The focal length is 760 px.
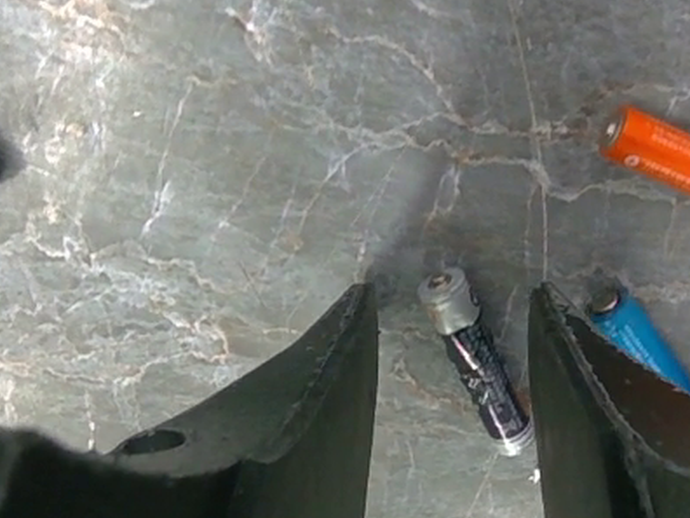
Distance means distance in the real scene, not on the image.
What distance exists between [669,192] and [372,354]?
2.58 inches

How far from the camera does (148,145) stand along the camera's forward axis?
14.5 cm

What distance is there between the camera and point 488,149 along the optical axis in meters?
0.14

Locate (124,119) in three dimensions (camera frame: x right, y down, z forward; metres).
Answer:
(-0.039, -0.026, 0.143)

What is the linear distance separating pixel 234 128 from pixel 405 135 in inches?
1.23

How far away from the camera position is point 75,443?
0.18m

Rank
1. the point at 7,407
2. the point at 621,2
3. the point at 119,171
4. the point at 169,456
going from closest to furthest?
1. the point at 169,456
2. the point at 621,2
3. the point at 119,171
4. the point at 7,407

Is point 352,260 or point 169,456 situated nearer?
point 169,456

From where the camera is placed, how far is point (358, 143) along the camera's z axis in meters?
0.14

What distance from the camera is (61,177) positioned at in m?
0.15

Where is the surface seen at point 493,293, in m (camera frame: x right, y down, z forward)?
(0.031, 0.007, 0.152)

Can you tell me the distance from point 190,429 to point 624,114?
8.9 centimetres

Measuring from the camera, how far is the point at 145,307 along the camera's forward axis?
0.16m

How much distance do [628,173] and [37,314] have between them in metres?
0.12

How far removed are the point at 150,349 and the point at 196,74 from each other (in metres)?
0.06

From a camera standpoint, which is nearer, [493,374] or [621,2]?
[621,2]

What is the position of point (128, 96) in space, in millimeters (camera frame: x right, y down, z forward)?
(-38, -29, 141)

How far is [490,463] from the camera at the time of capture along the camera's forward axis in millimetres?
171

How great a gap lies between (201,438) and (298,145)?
7.5 centimetres

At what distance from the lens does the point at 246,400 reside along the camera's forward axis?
0.303 ft

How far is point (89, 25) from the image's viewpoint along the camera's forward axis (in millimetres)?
136

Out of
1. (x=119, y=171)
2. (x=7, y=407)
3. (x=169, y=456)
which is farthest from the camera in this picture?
(x=7, y=407)
